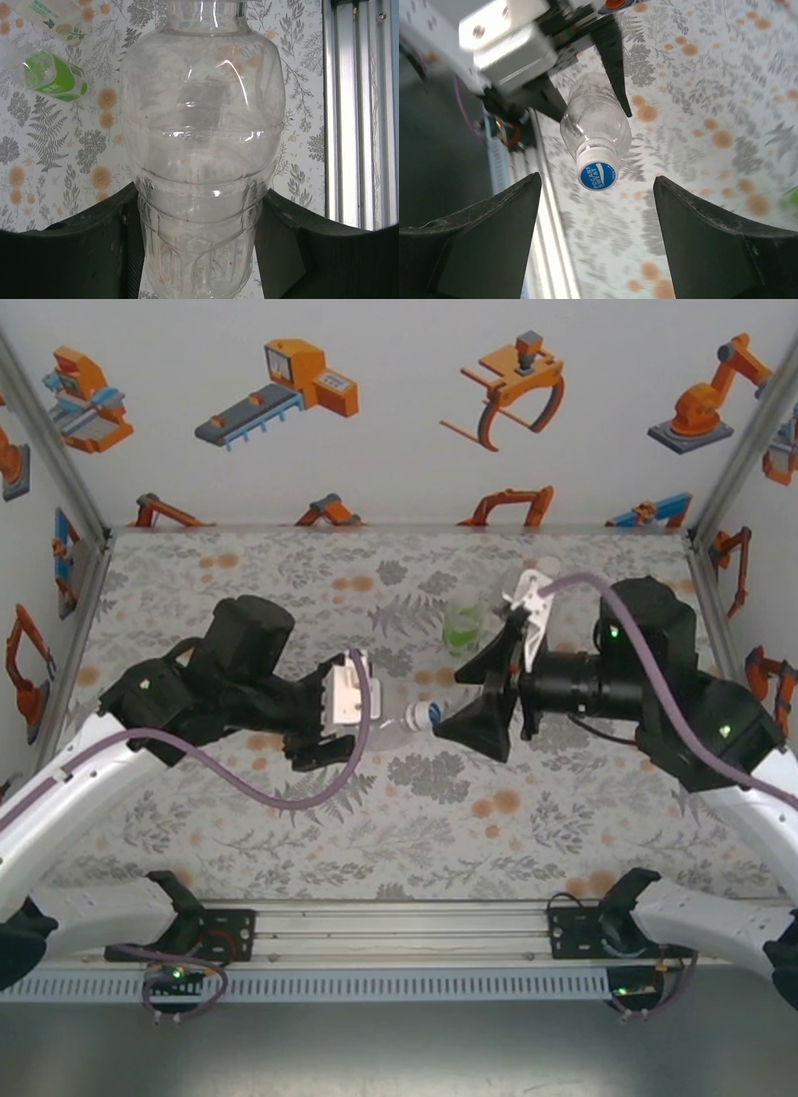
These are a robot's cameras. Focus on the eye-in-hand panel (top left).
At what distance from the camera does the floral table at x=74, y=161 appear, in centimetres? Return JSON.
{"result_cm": 46.3}
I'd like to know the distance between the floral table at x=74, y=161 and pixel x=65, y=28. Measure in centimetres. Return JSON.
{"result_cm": 23.9}
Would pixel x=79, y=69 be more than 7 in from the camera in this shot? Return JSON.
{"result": true}
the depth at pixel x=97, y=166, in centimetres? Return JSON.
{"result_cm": 45.2}
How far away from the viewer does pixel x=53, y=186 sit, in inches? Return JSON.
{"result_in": 18.6}
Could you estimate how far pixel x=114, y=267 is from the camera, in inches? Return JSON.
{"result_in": 3.3}
